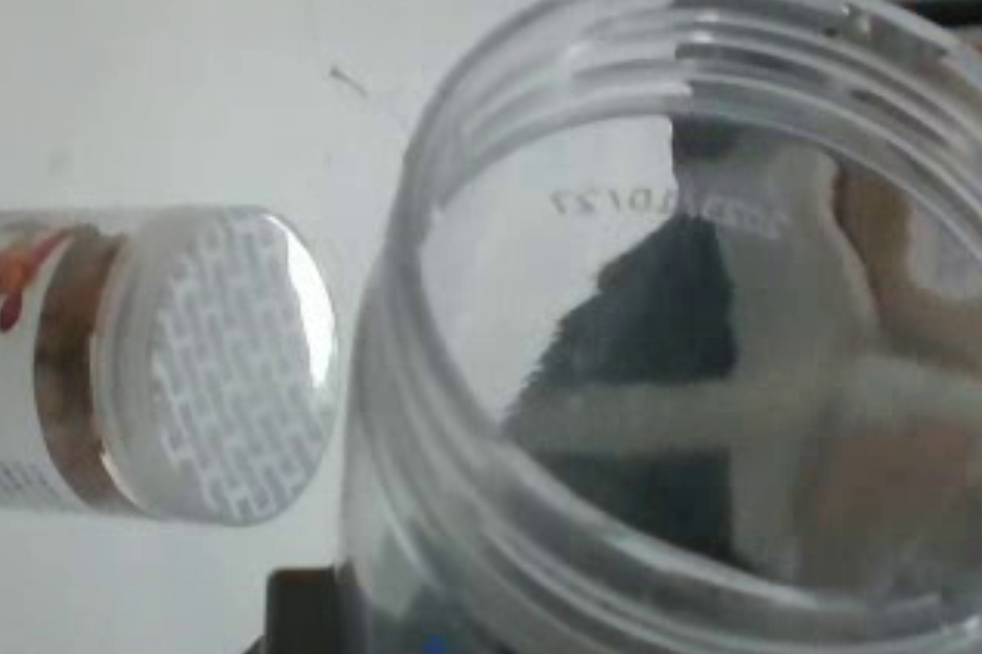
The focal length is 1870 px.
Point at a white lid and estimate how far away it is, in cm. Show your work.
Pixel: (215, 342)
Edges: (215, 209), (215, 522)
Span in pixels = 522 - 209 = 313 px
Physical span ≈ 6.1 cm
Depth = focal length · physical span / span in pixels = 1870 · 6.1 / 313 = 36.4 cm
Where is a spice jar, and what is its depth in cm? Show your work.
Pixel: (57, 357)
Edges: (30, 215), (30, 506)
Span in pixels = 506 - 215 = 291 px
Physical span ≈ 5.9 cm
Depth = focal length · physical span / span in pixels = 1870 · 5.9 / 291 = 37.9 cm
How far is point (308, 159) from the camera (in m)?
0.599
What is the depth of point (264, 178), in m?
0.580
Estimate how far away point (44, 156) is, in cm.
49.4
